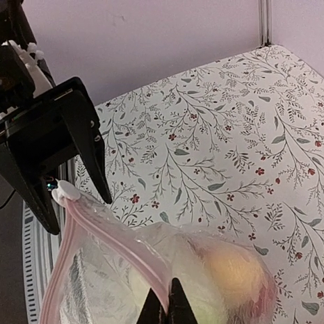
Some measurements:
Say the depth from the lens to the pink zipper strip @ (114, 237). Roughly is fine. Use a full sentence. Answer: The camera is separated from the pink zipper strip @ (114, 237) by 4 inches.
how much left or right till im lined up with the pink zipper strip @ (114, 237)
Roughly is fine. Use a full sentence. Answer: Laterally, the pink zipper strip @ (114, 237) lies away from the gripper tips by 1 inch to the left.
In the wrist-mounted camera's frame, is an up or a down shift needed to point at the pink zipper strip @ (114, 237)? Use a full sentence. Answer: In the camera picture, the vertical way to aim at the pink zipper strip @ (114, 237) is up.
